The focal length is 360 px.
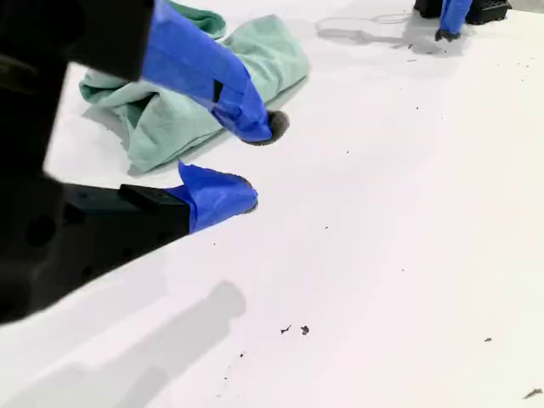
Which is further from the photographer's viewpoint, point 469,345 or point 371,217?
point 371,217

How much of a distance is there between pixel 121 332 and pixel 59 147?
151 millimetres

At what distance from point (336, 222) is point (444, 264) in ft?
0.173

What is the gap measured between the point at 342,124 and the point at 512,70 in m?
0.190

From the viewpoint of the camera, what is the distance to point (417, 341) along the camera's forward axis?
0.135 metres

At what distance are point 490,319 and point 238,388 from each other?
0.098m

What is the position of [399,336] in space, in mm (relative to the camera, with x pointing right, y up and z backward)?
(40, -57, -137)

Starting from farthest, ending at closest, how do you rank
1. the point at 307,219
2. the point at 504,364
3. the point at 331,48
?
the point at 331,48
the point at 307,219
the point at 504,364

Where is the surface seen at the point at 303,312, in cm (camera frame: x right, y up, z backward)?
(0.5, -5.0, -14.3)

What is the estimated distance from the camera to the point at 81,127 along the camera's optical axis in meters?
0.248

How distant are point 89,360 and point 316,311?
0.265 feet

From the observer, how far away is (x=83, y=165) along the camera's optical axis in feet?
0.705

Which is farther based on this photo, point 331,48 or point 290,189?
point 331,48

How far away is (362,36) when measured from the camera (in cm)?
42.4

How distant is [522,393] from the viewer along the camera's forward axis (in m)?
0.122

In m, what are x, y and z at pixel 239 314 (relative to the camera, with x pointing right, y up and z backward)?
(-0.020, -0.050, -0.142)

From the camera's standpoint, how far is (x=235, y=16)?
0.478m

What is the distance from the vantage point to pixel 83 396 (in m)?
0.119

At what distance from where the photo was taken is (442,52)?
1.248 ft

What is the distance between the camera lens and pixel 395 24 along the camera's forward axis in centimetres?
46.4

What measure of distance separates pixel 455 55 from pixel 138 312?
0.380 meters

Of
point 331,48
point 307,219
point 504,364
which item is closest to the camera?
point 504,364

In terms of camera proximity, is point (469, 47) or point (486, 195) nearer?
point (486, 195)
